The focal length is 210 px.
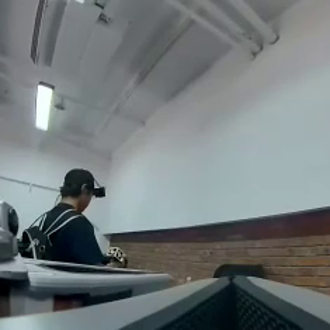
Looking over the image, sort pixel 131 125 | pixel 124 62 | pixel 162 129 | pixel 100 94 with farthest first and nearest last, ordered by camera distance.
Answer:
pixel 131 125
pixel 100 94
pixel 162 129
pixel 124 62

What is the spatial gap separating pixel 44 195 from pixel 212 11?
4027 millimetres

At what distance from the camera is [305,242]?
98.5 centimetres

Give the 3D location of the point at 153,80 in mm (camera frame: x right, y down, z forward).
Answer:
(-168, -1026, 2595)

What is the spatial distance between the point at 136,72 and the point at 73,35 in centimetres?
104.8

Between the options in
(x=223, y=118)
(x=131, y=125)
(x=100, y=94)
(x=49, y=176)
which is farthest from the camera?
(x=49, y=176)

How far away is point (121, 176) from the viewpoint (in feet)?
12.766

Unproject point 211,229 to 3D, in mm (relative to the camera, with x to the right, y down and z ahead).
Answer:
(377, 556, 1741)

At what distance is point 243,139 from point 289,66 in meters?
0.633

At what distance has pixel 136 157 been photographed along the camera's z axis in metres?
3.410

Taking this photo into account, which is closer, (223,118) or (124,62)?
(223,118)

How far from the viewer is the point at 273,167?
1.187m

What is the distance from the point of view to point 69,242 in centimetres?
110.8

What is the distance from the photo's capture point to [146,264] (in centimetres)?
269.0

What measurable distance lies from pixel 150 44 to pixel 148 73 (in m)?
0.347

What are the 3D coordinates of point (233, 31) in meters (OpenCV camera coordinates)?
(0.474, -1.058, 1.455)

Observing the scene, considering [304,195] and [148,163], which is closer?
[304,195]

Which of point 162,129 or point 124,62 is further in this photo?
point 162,129

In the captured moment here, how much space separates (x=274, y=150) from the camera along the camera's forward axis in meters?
1.204

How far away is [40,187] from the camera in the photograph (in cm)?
400.2

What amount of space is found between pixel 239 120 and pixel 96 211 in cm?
354.9

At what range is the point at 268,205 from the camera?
1.147 metres

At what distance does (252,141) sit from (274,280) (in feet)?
3.163
